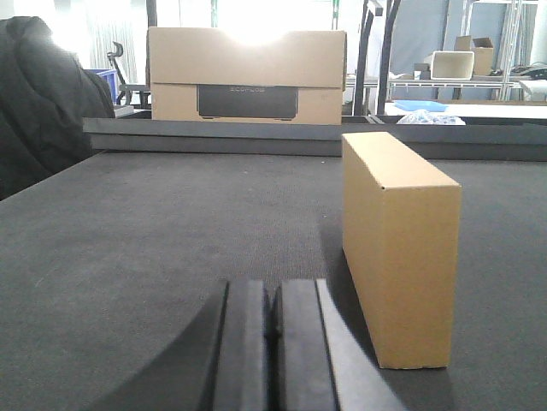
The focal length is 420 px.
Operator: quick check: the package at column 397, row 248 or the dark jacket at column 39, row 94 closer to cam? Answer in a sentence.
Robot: Between the package at column 397, row 248 and the dark jacket at column 39, row 94, the one that comes first in depth is the package.
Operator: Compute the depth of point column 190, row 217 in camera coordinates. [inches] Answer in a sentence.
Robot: Seen from the camera, point column 190, row 217 lies at a depth of 25.5 in.
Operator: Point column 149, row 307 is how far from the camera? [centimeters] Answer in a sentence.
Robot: From the lens, point column 149, row 307 is about 41.9 cm away.
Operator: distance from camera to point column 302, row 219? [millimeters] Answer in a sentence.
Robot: Looking through the camera, point column 302, row 219 is about 644 mm away.
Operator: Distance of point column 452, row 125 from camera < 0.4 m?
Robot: No
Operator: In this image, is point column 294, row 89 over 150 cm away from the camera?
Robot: No
